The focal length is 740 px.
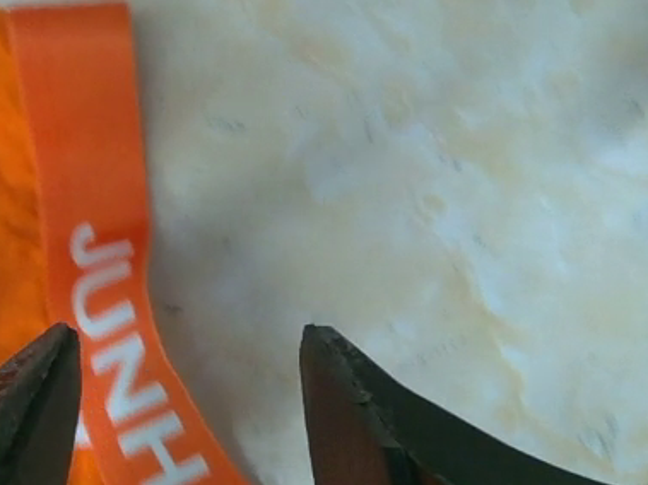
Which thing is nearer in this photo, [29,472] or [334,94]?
[29,472]

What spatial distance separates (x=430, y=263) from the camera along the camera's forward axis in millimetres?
217

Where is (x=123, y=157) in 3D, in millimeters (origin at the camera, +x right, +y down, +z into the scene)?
(-53, -22, 191)

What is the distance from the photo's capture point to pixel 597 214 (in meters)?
0.23

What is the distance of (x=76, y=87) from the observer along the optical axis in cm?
18.3

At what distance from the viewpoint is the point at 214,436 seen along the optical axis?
0.678 feet

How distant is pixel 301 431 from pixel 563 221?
0.10 m

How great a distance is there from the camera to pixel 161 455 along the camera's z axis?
0.19 meters

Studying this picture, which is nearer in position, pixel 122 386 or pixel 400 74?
pixel 122 386

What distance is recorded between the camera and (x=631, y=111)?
0.23m

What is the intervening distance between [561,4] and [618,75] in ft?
0.09

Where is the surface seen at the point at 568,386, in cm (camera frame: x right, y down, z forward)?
(6.9, 4.2, 22.5)

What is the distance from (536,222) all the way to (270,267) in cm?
7.7

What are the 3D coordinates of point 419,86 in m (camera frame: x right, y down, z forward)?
(0.026, -0.044, 0.216)

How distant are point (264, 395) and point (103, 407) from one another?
0.05 m

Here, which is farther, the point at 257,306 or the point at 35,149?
the point at 257,306

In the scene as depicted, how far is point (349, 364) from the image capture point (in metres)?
0.12

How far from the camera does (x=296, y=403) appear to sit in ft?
0.69

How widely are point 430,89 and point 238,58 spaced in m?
0.06

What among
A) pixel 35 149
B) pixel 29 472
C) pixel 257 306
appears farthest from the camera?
pixel 257 306

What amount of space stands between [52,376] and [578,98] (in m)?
0.17

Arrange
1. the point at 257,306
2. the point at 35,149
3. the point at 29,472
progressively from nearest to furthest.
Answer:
the point at 29,472
the point at 35,149
the point at 257,306

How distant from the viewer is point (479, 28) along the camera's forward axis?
219mm
